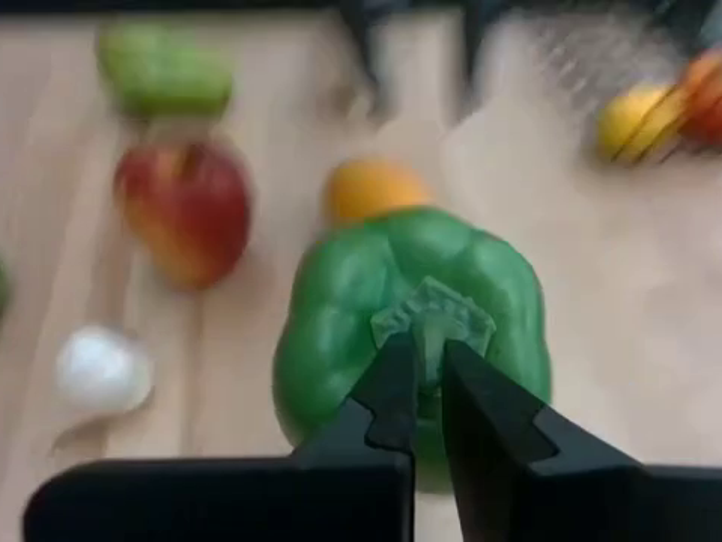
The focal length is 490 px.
Distance to point (673, 313) exceeds distance to point (479, 39) by how much? Tell me briefly.

Point (673, 313) sits deeper in the scene than point (479, 39), by 14.7 centimeters.

depth check: point (393, 452) beyond point (689, 350)? True or false?

False.

Figure out whether point (384, 431) or point (57, 416) is nearer the camera. Tell me briefly.

Of point (57, 416) and point (384, 431), the camera is closer to point (384, 431).

